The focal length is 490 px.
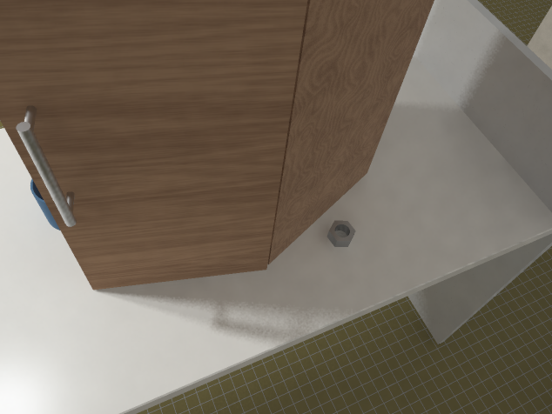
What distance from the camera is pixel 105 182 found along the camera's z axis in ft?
1.69

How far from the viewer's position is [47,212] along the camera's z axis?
0.73 meters

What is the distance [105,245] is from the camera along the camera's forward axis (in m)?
0.62

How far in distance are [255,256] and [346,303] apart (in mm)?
160

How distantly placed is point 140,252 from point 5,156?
0.38 m

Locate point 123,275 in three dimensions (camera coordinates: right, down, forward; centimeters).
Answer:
(-21.7, 9.7, 69.8)

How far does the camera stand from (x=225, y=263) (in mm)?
722

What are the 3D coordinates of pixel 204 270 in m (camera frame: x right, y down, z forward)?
(-0.107, 0.095, 0.729)

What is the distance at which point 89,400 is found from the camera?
642 mm

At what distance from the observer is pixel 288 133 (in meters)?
0.52

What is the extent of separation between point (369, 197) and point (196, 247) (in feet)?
1.12

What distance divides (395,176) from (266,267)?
1.016 feet

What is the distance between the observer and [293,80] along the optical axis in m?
0.44

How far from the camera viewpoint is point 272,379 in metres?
1.30

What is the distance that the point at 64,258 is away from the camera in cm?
74.8

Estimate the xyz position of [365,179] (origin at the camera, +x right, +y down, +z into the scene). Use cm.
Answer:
(16.2, -5.0, 88.0)

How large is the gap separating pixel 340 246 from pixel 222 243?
220 mm
